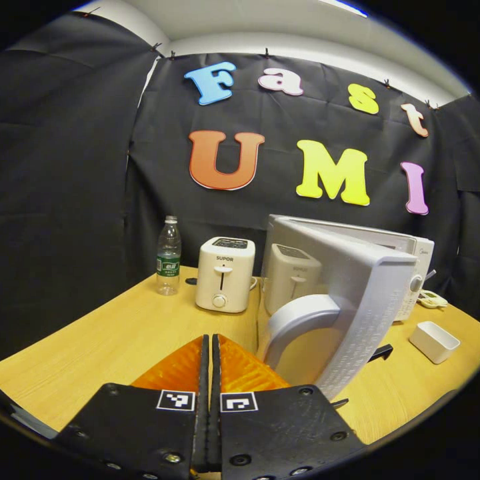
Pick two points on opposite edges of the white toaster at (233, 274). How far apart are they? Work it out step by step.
Actual span ≈ 11.8 cm
Edge pixels: (198, 271), (252, 277)
Span in pixels = √((252 - 198)² + (277 - 271)²) = 54 px
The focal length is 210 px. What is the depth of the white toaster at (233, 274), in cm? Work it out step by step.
Depth = focal length · actual span / span in pixels = 210 · 11.8 / 54 = 45.9 cm
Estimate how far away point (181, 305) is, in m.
0.48
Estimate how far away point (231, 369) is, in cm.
9.0
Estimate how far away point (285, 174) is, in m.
0.77
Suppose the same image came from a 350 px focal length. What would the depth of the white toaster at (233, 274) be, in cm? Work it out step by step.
Depth = focal length · actual span / span in pixels = 350 · 11.8 / 54 = 76.5 cm
